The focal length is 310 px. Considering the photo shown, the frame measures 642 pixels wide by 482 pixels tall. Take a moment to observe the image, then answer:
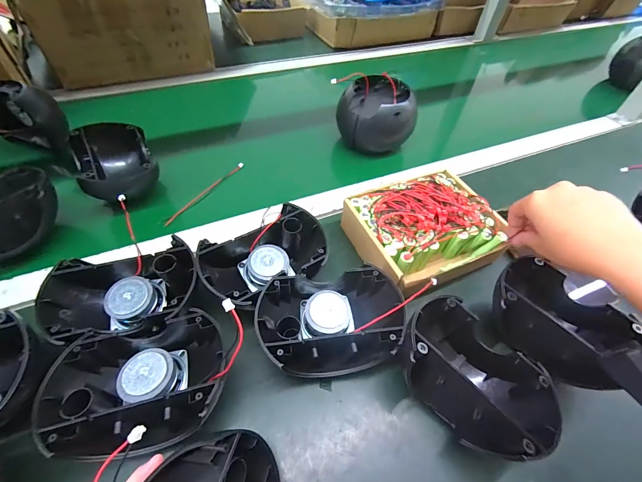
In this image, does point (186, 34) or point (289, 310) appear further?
point (186, 34)

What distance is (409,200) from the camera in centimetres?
37.1

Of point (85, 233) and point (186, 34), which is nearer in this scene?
point (85, 233)

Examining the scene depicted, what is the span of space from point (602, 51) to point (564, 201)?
131.4 cm

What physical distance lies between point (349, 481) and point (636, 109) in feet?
2.784

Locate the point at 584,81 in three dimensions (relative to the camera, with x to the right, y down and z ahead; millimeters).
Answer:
(971, -589, 1158)

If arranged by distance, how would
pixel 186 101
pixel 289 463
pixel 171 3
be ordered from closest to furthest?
pixel 289 463 → pixel 171 3 → pixel 186 101

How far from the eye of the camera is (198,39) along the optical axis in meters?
0.639

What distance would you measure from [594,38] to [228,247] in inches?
56.97

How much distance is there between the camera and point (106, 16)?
56.7 cm

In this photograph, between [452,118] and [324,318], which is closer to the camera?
[324,318]

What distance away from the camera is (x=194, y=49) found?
64.6cm

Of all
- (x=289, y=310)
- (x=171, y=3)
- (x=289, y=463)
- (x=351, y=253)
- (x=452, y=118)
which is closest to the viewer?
(x=289, y=463)

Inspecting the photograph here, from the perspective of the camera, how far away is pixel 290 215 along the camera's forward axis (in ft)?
1.161

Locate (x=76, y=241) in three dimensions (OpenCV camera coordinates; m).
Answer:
(-0.328, 0.000, 0.421)

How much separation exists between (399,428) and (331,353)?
91mm

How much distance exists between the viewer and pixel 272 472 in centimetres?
24.2

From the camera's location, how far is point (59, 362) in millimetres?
247

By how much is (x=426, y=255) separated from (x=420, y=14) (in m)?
0.738

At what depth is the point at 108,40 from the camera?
601mm

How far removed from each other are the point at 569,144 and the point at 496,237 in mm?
359

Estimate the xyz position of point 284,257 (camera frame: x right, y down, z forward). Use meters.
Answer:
(-0.039, 0.018, 0.344)

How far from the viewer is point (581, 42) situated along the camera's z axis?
3.474ft
